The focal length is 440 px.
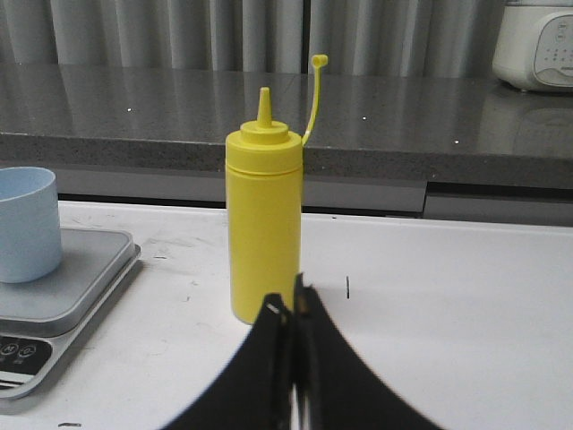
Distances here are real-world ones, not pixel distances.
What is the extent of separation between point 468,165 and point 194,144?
34.3cm

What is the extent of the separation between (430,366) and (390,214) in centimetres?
27.7

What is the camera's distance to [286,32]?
1105mm

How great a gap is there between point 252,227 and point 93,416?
16.9 centimetres

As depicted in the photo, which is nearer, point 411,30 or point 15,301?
point 15,301

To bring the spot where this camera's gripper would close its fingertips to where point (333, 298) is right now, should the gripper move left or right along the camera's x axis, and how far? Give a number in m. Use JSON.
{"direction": "right", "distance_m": 0.046}

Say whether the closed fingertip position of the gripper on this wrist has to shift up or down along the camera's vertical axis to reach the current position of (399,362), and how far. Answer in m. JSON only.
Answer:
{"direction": "down", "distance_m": 0.095}

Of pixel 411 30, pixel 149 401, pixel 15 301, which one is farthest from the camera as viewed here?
pixel 411 30

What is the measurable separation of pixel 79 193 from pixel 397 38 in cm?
84.5

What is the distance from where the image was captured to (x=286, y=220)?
1.132ft

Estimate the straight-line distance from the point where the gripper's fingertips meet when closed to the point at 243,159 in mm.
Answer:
214

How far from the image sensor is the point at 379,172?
56.0 centimetres

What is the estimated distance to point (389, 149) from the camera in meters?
0.555

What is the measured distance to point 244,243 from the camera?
344 millimetres

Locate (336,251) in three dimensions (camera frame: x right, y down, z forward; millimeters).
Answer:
(61, 54, 512)

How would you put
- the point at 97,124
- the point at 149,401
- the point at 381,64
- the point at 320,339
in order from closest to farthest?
the point at 320,339 < the point at 149,401 < the point at 97,124 < the point at 381,64

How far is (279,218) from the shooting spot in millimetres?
339

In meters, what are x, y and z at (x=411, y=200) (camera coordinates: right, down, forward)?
(0.169, -0.006, 0.587)

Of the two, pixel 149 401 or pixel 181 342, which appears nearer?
pixel 149 401

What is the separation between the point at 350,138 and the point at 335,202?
8.8 centimetres

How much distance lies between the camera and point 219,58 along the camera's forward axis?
1144mm

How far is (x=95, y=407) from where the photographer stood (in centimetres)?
31.2

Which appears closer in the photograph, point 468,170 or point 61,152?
point 468,170

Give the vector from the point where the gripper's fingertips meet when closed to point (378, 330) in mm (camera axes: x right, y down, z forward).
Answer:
(80, 79, 274)

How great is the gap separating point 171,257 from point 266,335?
1.393ft

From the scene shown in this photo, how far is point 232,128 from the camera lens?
2.089 ft

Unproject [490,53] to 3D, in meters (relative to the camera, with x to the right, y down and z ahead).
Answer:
(0.519, -0.380, 1.118)
